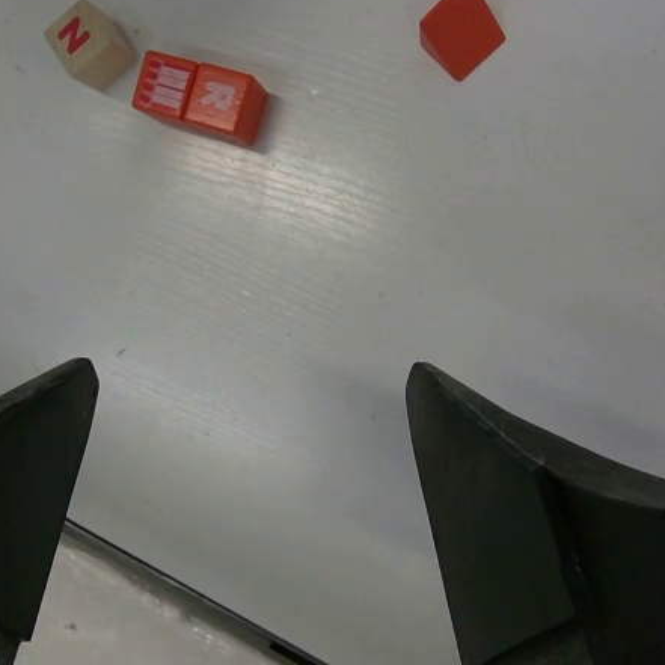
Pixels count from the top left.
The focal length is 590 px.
(1) A point further along the ray from the tan cube located at (x=89, y=44) past the red roof-shaped block located at (x=462, y=26) lies on which side of the red roof-shaped block located at (x=462, y=26), right or left?
[A] right
[B] left
Solution: A
(2) A gripper sweeps horizontally across the image from the left edge to the right edge. Which does it pass first, the tan cube located at (x=89, y=44) or the red roof-shaped block located at (x=462, y=26)?
[A] the red roof-shaped block
[B] the tan cube
Solution: B
